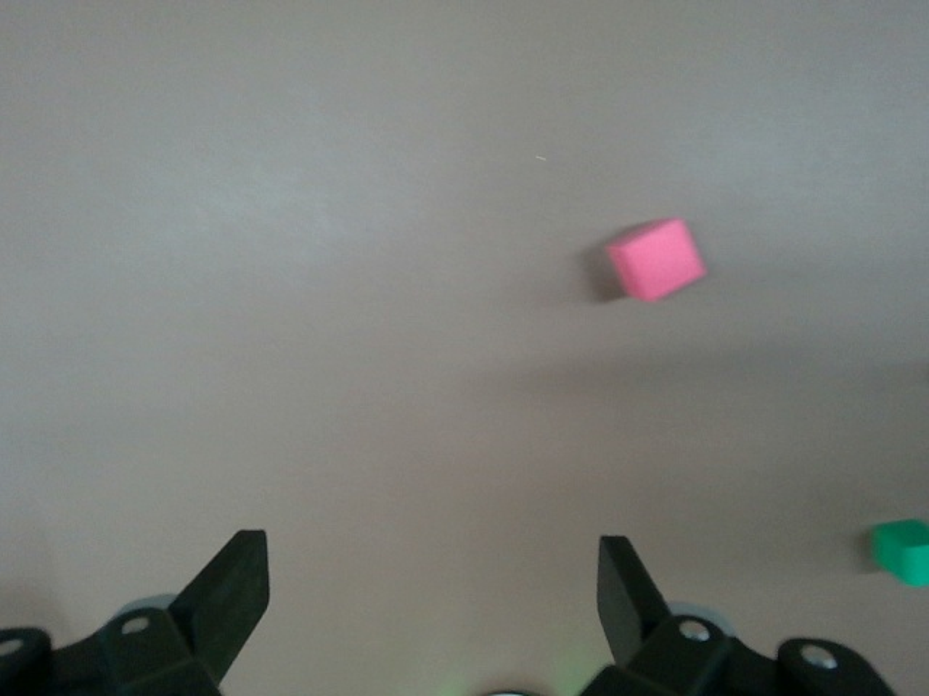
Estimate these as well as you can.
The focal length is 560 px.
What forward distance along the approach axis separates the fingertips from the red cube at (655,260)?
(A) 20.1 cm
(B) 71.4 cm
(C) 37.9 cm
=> C
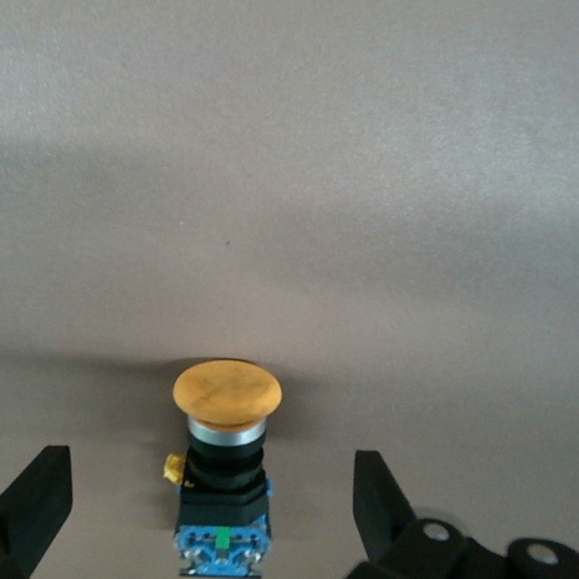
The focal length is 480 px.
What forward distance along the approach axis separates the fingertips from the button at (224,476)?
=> 0.9 cm
